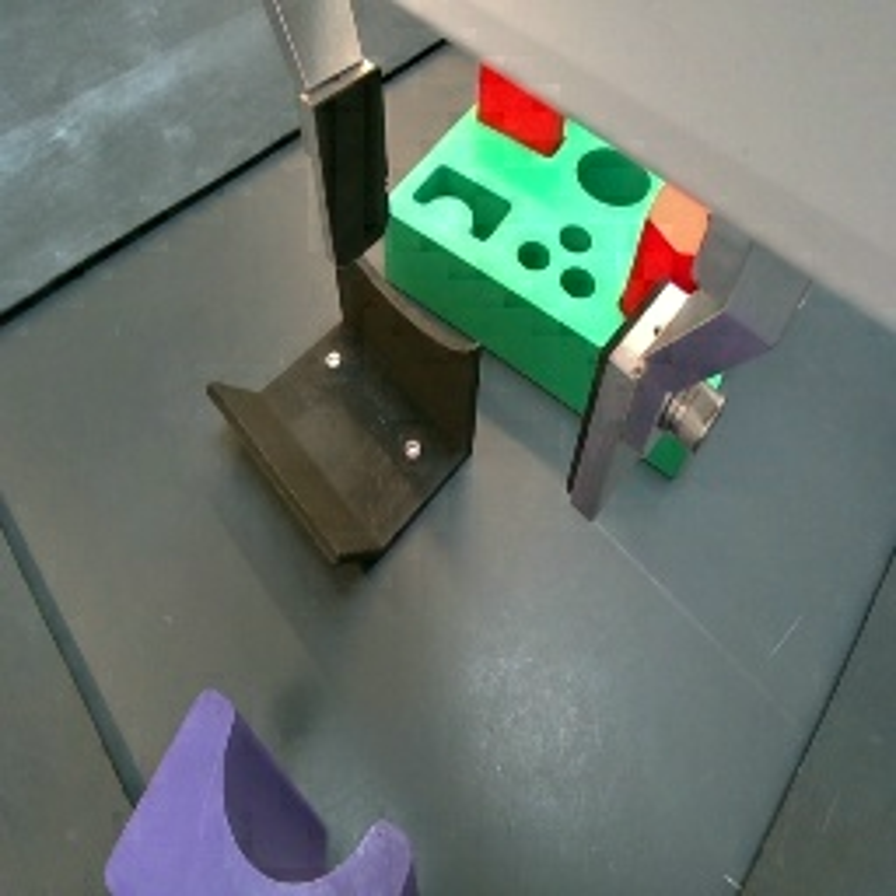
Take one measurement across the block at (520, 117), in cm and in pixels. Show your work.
Actual size ≈ 6.3 cm
Edges: (482, 92), (558, 141)
Size in pixels = √((558 − 482)² + (141 − 92)²) = 90 px
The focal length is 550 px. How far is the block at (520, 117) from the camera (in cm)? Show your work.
Depth = focal length × actual size / size in pixels = 550 × 6.3 / 90 = 38.5 cm
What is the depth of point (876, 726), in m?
0.25
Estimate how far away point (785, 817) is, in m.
0.25
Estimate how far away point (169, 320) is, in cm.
38.9
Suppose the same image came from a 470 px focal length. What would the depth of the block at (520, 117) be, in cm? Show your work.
Depth = focal length × actual size / size in pixels = 470 × 6.3 / 90 = 32.9 cm
